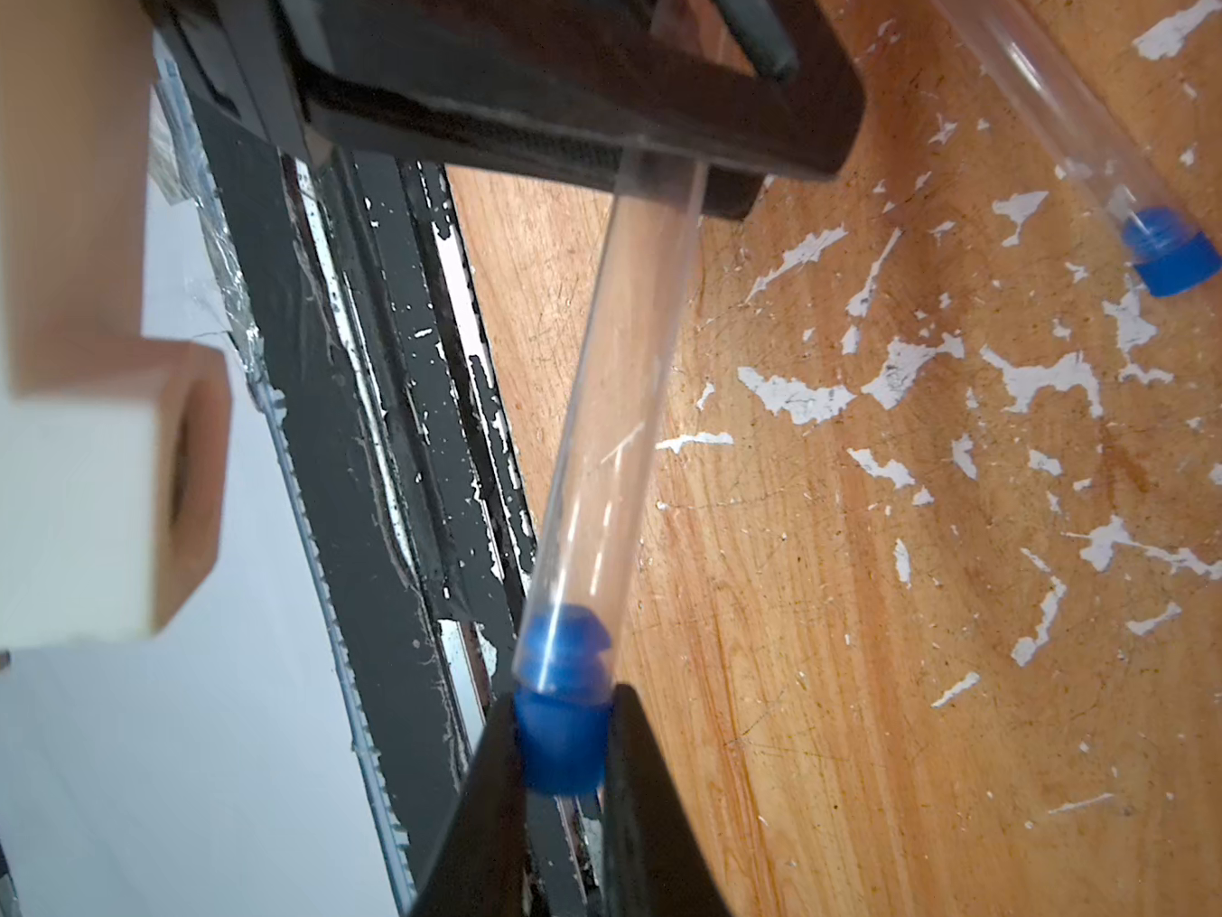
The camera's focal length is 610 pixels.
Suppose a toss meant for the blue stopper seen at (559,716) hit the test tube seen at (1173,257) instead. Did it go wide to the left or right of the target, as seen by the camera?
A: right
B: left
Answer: A: right
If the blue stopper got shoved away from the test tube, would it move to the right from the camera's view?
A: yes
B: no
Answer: B: no
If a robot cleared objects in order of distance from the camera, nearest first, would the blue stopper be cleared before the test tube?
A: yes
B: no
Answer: A: yes
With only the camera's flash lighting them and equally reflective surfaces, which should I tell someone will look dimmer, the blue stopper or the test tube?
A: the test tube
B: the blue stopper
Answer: A: the test tube
